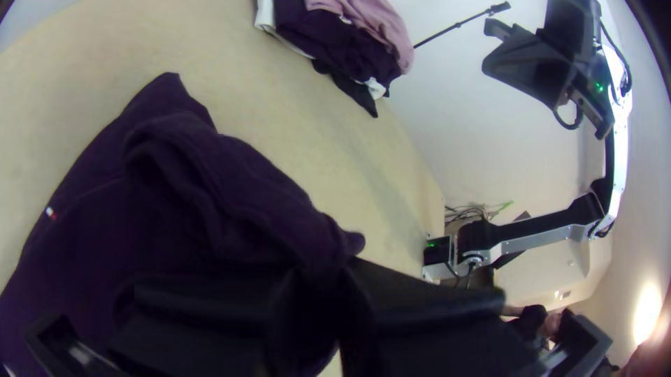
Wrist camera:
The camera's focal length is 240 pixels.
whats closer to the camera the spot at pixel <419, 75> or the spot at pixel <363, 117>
the spot at pixel <363, 117>
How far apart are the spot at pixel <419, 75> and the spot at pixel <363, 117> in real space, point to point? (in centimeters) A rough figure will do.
117cm
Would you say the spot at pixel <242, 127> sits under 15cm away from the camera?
nope
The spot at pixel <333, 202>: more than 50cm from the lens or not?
nope
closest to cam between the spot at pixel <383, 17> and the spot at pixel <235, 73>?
the spot at pixel <235, 73>
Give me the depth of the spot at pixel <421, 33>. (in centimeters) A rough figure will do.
115cm
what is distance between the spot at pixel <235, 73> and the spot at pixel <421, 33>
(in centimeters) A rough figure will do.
145cm
